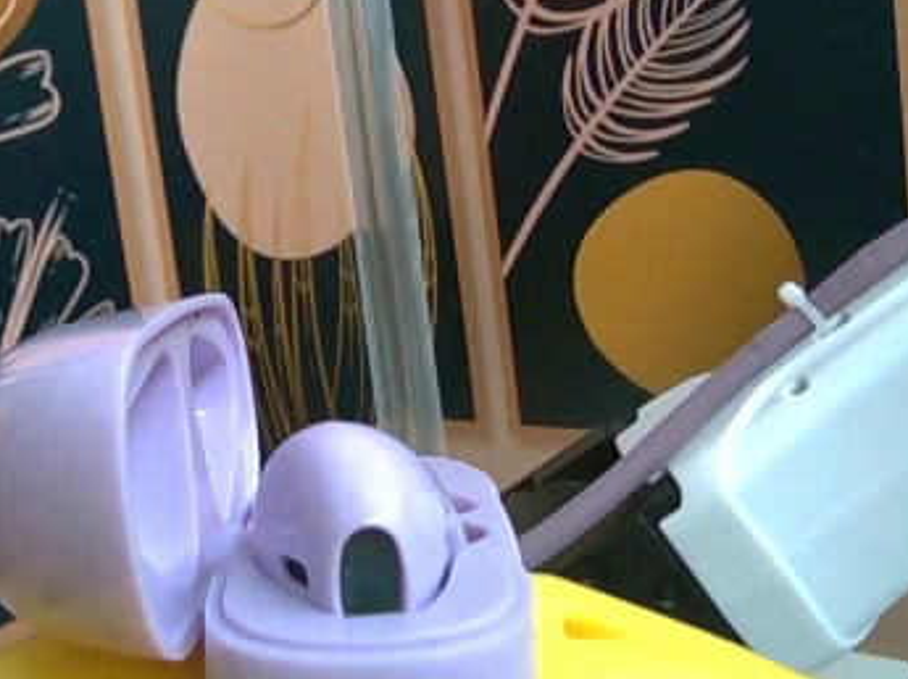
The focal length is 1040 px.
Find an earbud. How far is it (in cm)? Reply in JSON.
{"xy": [359, 535], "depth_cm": 6.1}
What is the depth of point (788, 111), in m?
0.714
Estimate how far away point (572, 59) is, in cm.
79.8
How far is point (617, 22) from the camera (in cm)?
77.2
